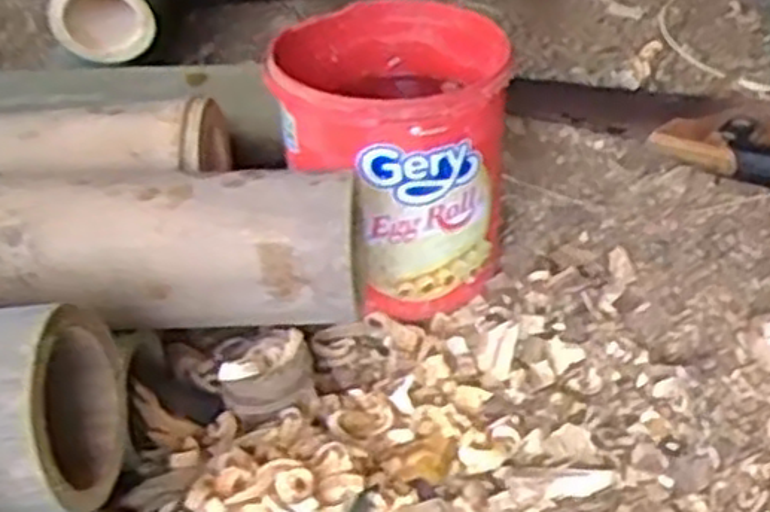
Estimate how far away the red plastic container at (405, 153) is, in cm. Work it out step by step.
Edge pixels: (395, 0), (397, 319)
Real span ≈ 20.4 cm
Span in pixels = √((397 − 395)² + (319 − 0)²) = 319 px
Focal length ≈ 960 px
Depth = focal length × real span ÷ span in pixels = 960 × 20.4 ÷ 319 = 61.4 cm
